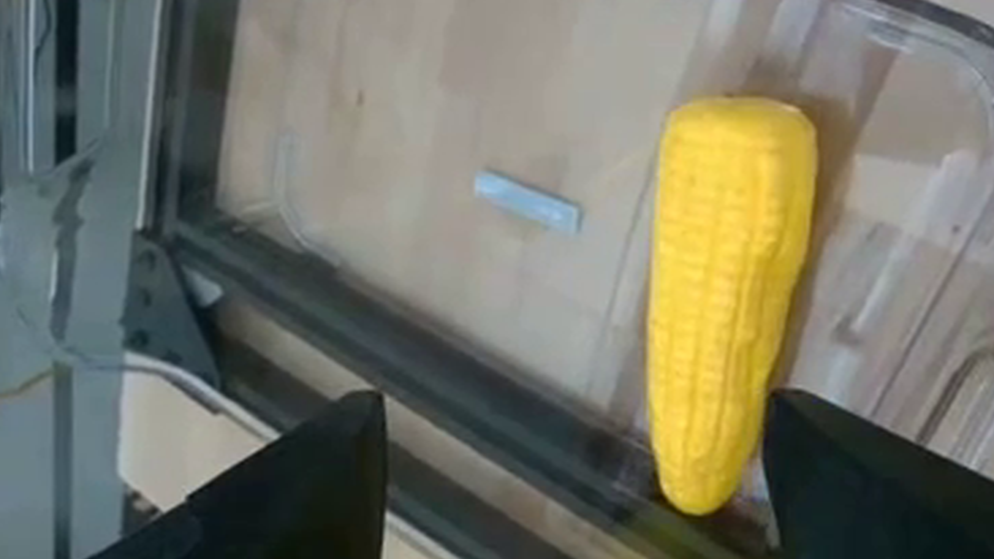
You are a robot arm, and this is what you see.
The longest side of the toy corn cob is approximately 5 in.
